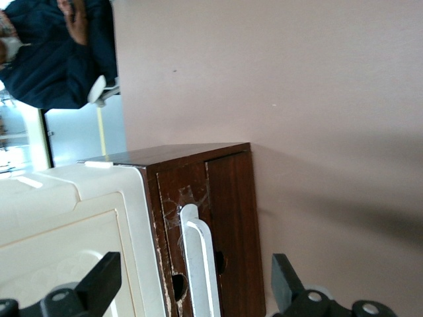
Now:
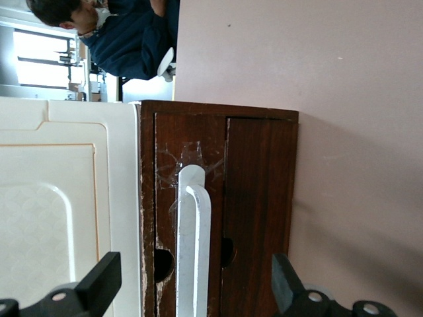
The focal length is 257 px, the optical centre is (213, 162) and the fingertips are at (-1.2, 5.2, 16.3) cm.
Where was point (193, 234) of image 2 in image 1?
[198, 256]
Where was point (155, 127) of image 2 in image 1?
[158, 183]
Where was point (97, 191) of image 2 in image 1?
[123, 244]
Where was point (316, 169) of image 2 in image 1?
[271, 183]
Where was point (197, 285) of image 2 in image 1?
[211, 293]
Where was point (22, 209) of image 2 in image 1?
[70, 276]
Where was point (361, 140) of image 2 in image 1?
[299, 161]
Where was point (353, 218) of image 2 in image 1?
[303, 213]
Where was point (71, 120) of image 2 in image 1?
[96, 195]
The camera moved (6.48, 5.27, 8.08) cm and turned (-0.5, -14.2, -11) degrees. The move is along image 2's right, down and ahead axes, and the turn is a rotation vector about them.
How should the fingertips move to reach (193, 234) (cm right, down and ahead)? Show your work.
In image 1: (198, 256)
Lens distortion: small
Without the rotation = (198, 256) rotated by (0.5, 14.2, 11) degrees = (244, 256)
Disparity in x = 244 - 193 = 51 px
Pixels from centre = 244 - 213 = 31 px
Depth = (focal length × move right - pixels from centre × move ahead) / disparity = (257 × 6.48 - 31 × 8.08) / 51 = (1665.36 - 250.48) / 51 = 1414.88 / 51 = 27.7 cm
Right of the camera = (x - centre x) × depth / focal length = (193 - 213) × 27.7 / 257 = -2.2 cm
Down from the camera = (y - centre y) × depth / focal length = (234 - 162) × 27.7 / 257 = 7.8 cm
Offset = (right, down, depth) - fingertips = (-2.2, 7.8, 27.7) - (-1.2, 5.2, 16.3) = (-1.0, 2.6, 11.4) cm
If I closed now, would that point be between the fingertips? no
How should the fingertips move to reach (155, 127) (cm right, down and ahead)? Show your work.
In image 1: (158, 183)
Lens distortion: small
Without the rotation = (158, 183) rotated by (0.5, 14.2, 11) degrees = (219, 176)
Disparity in x = 219 - 155 = 64 px
Pixels from centre = 219 - 213 = 6 px
Depth = (focal length × move right - pixels from centre × move ahead) / disparity = (257 × 6.48 - 6 × 8.08) / 64 = (1665.36 - 48.48) / 64 = 1616.88 / 64 = 25.3 cm
Right of the camera = (x - centre x) × depth / focal length = (155 - 213) × 25.3 / 257 = -5.7 cm
Down from the camera = (y - centre y) × depth / focal length = (127 - 162) × 25.3 / 257 = -3.4 cm
Offset = (right, down, depth) - fingertips = (-5.7, -3.4, 25.3) - (-1.2, 5.2, 16.3) = (-4.5, -8.6, 9.0) cm
If I closed now, would that point be between the fingertips? no
